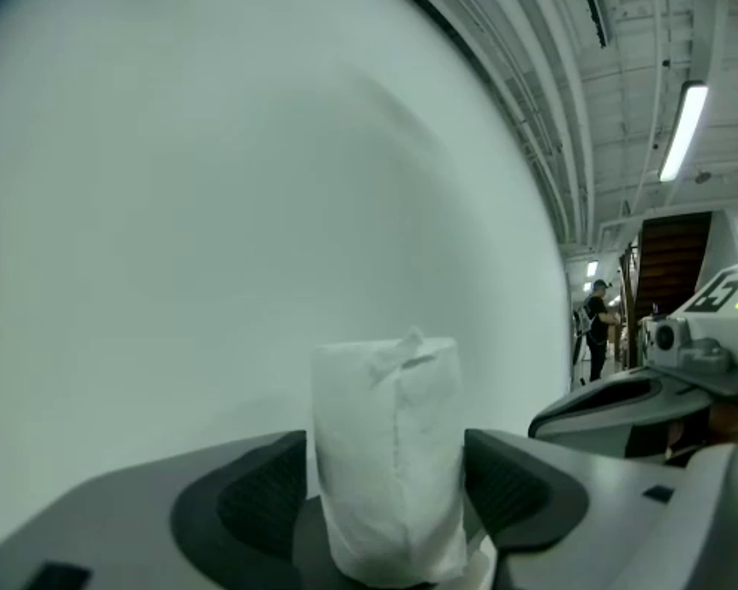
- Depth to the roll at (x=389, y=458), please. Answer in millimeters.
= 57
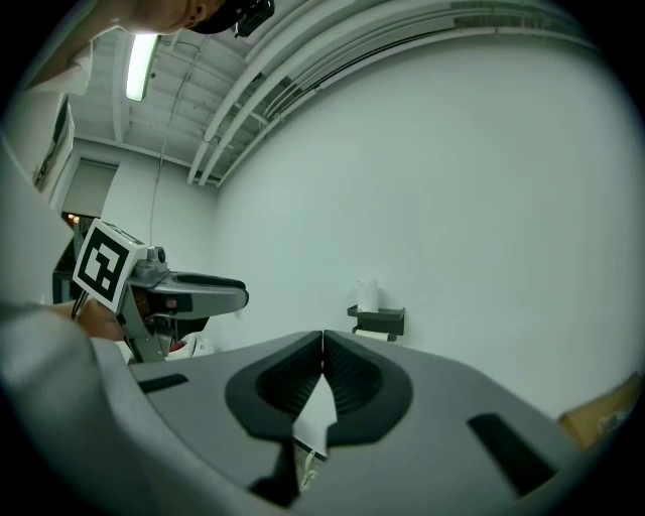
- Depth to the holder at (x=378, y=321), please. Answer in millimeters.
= 422
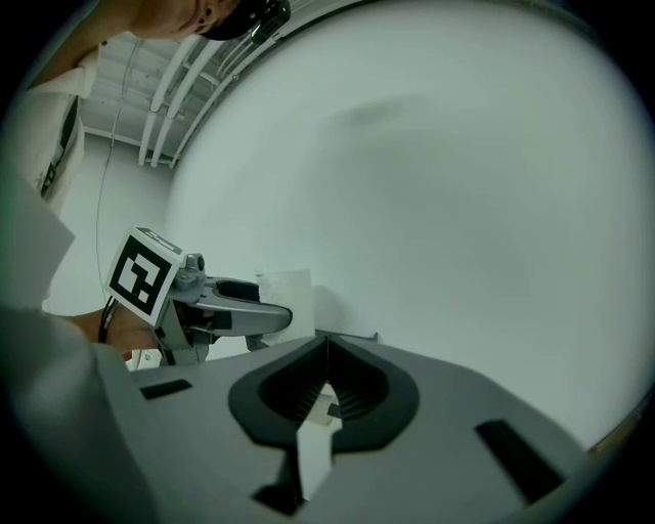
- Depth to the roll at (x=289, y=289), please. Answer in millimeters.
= 166
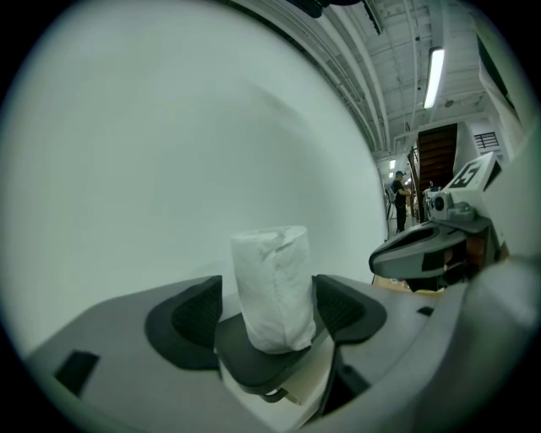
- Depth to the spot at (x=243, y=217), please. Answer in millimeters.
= 159
